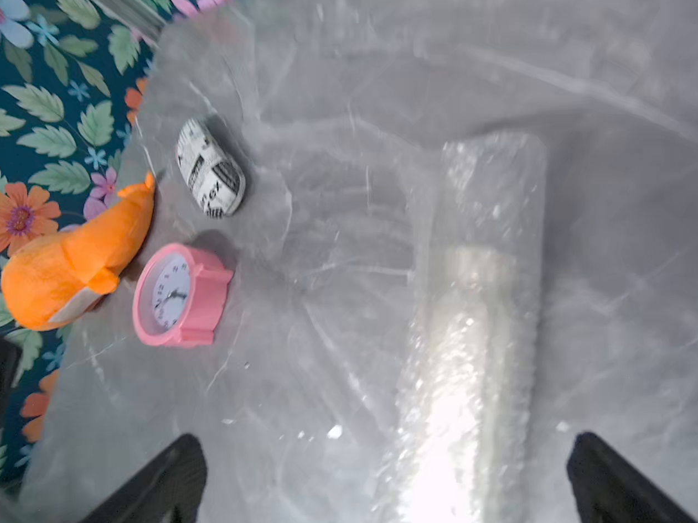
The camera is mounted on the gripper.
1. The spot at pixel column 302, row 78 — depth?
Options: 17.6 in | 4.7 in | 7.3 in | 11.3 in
17.6 in
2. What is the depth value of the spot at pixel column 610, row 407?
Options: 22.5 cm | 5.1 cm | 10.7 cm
22.5 cm
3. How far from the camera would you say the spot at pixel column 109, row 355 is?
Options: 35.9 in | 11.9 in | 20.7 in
20.7 in
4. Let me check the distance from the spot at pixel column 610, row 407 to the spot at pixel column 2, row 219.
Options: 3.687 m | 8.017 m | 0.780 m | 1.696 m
0.780 m
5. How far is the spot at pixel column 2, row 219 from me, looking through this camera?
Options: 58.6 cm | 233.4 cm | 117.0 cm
58.6 cm
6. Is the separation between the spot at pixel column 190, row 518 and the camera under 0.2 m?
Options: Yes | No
Yes
